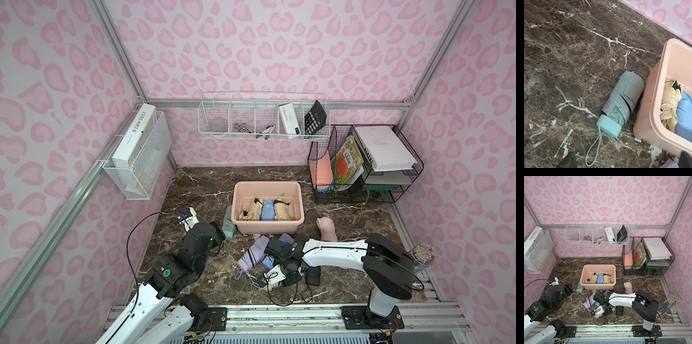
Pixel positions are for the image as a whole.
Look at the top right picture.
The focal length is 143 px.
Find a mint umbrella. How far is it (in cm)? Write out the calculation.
Location: (620, 103)
Endpoints: (601, 114), (623, 125)
Span in pixels = sqrt((623 - 601)^2 + (125 - 114)^2) = 25 px
True span: about 5.4 cm
Distance from the camera = focal length * true span / span in pixels = 143 * 5.4 / 25 = 30.9 cm
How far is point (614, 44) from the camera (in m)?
0.450
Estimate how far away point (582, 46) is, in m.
0.403
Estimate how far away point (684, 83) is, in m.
0.396
